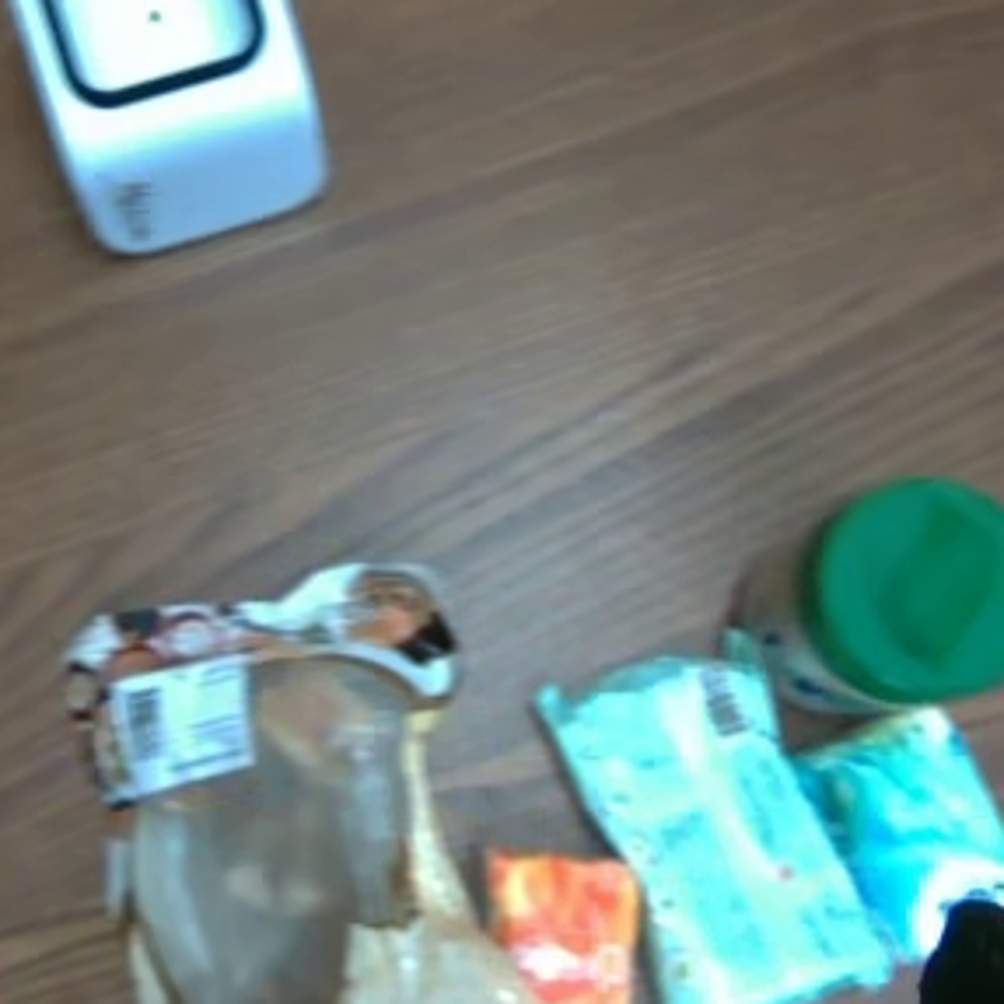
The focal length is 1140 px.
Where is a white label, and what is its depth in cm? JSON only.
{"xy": [183, 704], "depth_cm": 37.7}
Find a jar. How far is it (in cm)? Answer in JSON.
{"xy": [890, 613], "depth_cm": 32.8}
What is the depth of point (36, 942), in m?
0.39
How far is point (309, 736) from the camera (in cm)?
36.4
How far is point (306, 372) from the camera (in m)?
0.43
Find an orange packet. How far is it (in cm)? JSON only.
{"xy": [564, 900], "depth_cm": 36.8}
